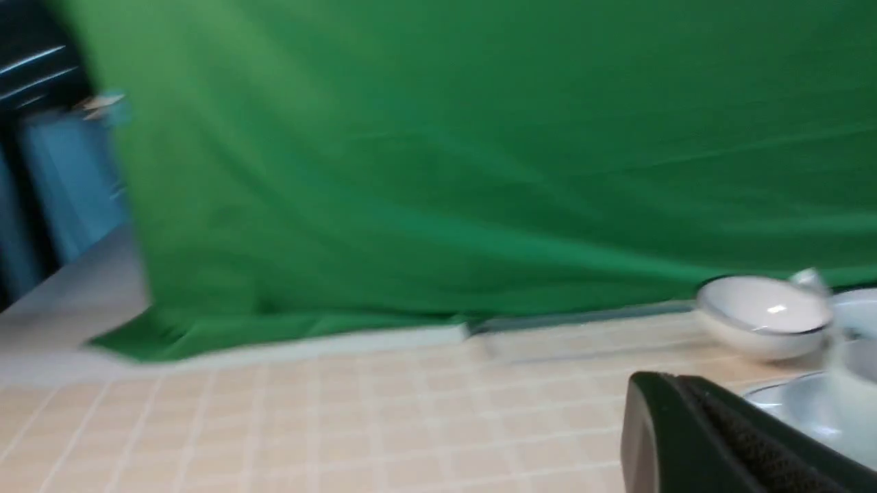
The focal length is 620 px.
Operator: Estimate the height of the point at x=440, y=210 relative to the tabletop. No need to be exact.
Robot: Its height is 12 centimetres.
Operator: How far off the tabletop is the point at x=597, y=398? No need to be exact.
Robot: It's 0 centimetres up.
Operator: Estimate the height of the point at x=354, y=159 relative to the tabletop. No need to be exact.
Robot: Its height is 18 centimetres.
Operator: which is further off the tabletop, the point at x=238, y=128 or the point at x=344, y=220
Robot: The point at x=238, y=128 is higher.
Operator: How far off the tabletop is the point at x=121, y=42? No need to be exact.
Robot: It's 30 centimetres up.
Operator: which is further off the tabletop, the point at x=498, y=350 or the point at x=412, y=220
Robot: The point at x=412, y=220 is higher.
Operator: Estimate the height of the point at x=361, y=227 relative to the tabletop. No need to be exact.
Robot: Its height is 11 centimetres.
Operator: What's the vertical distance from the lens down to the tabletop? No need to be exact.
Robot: The camera is at 29 centimetres.
